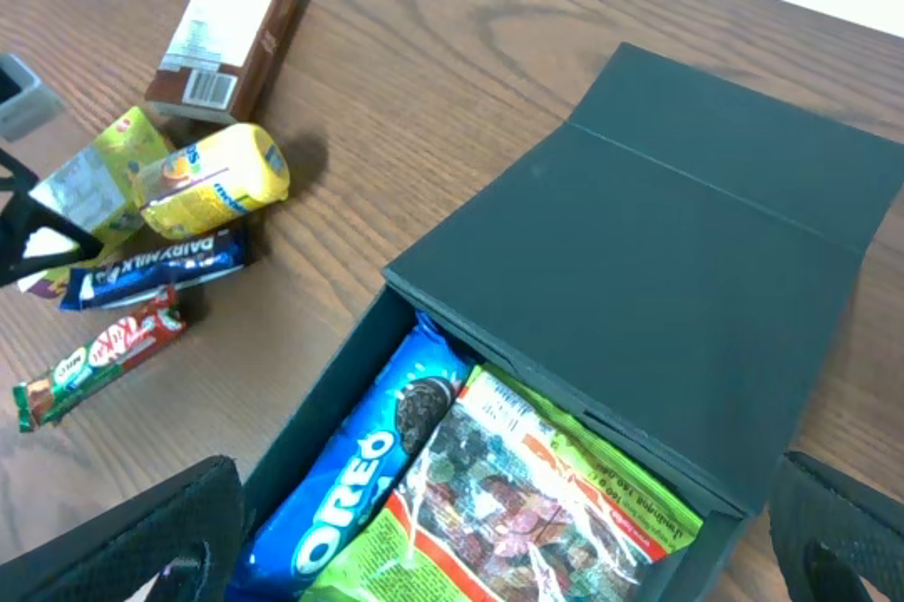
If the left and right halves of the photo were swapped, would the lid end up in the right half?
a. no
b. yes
a
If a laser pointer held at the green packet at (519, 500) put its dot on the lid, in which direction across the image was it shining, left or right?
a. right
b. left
a
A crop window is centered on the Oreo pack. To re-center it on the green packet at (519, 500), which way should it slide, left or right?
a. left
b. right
b
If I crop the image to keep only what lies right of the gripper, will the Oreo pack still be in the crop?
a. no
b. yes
a
